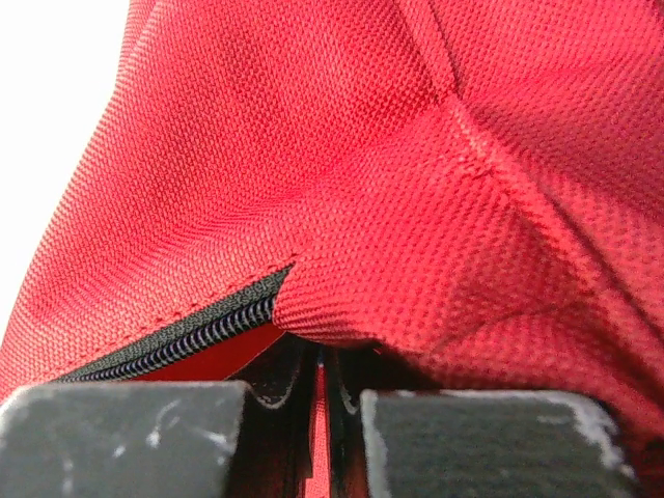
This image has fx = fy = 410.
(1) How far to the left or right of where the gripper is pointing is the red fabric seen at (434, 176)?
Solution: right by 2.7cm
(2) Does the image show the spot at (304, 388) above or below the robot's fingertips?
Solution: below
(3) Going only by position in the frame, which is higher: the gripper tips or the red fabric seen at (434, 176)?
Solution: the red fabric seen at (434, 176)
